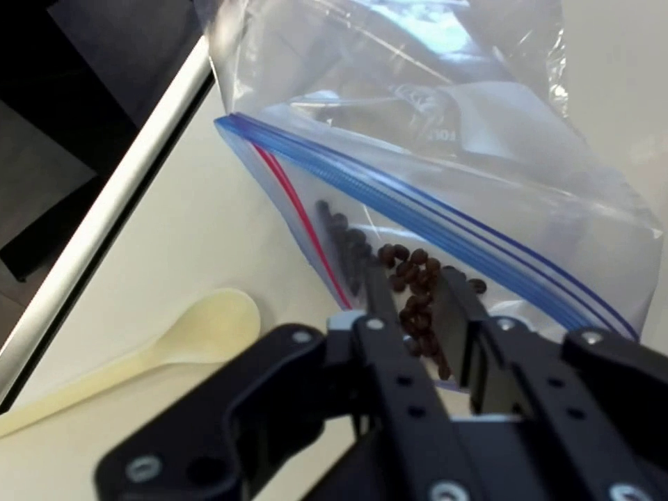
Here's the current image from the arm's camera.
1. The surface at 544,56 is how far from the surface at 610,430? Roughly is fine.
Approx. 28cm
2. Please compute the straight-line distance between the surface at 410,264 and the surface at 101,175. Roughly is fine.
Approx. 73cm
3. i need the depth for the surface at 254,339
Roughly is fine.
Approx. 27cm
